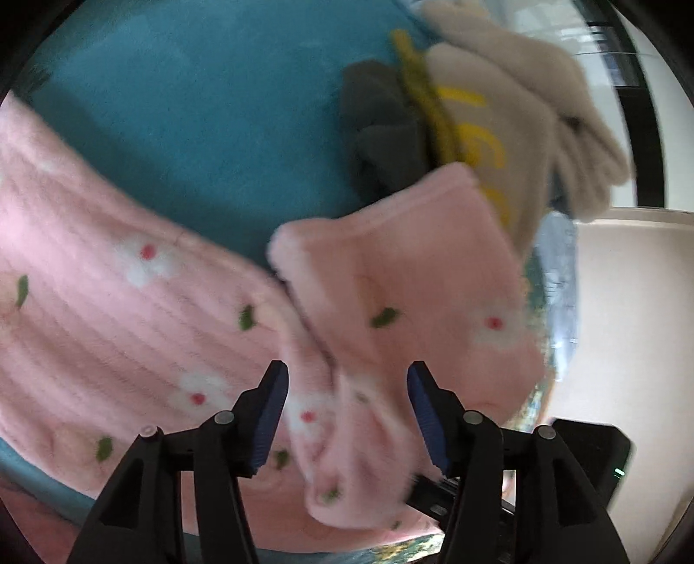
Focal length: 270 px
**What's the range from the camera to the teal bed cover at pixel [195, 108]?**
11.5cm.

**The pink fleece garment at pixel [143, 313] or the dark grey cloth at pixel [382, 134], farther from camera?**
The dark grey cloth.

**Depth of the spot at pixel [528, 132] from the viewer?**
17.2cm.

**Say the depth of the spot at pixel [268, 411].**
8.6cm.

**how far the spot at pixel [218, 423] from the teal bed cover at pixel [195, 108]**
16.8cm.

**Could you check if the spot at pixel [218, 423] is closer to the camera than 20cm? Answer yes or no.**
Yes.

